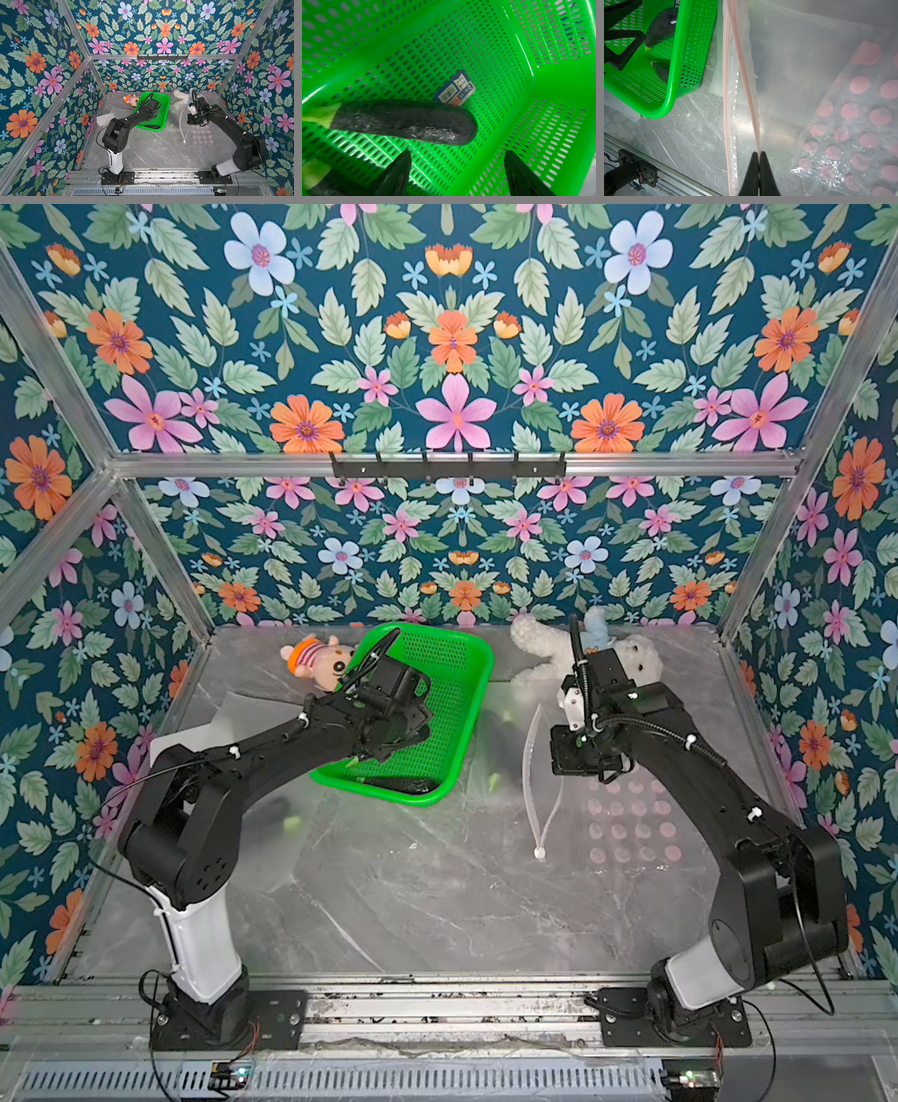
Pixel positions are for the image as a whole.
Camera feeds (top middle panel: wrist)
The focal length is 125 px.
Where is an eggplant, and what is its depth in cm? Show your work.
Position in the image: (403, 120)
Endpoints: (320, 106), (477, 128)
Apparent span = sqrt((477 - 320)^2 + (128 - 106)^2) = 159 px
Physical span: about 15.1 cm
Depth = focal length * physical span / apparent span = 125 * 15.1 / 159 = 11.9 cm
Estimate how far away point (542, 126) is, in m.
0.182
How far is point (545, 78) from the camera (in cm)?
22.4
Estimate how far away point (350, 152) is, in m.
0.124
